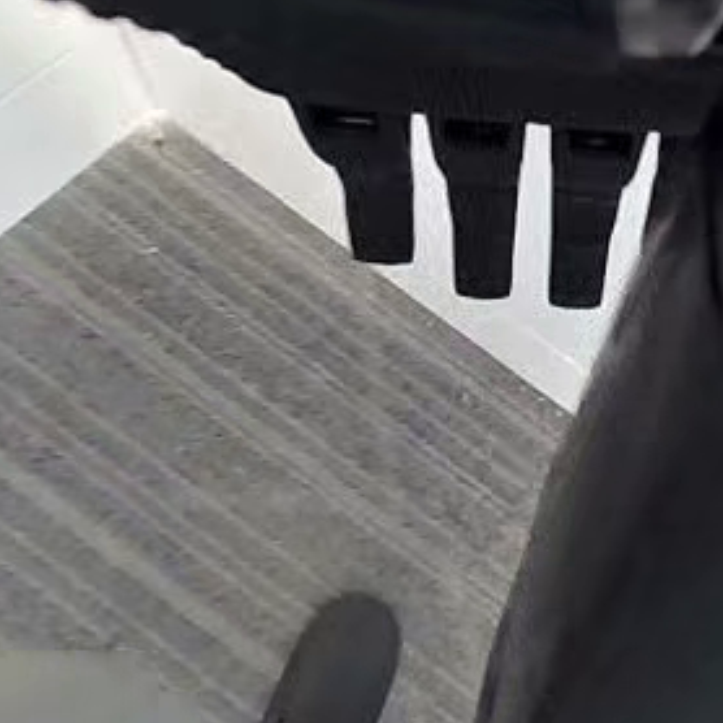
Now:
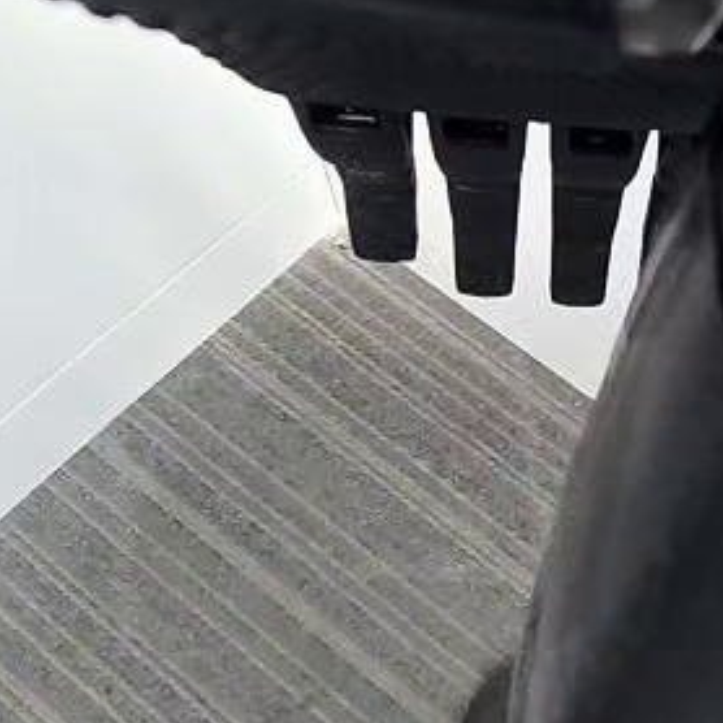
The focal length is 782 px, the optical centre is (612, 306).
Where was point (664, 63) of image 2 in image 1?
on the gripper
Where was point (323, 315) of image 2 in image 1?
[136, 220]
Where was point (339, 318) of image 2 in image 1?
[154, 224]
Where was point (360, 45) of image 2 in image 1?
on the gripper
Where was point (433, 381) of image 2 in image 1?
[266, 295]
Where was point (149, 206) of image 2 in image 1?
out of view
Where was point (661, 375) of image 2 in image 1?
on the gripper
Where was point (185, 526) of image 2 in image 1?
out of view
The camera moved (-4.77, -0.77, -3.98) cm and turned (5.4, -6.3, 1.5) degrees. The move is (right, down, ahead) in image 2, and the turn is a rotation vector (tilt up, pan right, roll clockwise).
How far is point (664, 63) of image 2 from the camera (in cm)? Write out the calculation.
Same point in image 1: it moves with the camera, so can't triangulate
Depth ≈ 7.1 cm
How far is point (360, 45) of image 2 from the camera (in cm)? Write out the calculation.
Same point in image 1: it moves with the camera, so can't triangulate
Depth ≈ 6.7 cm
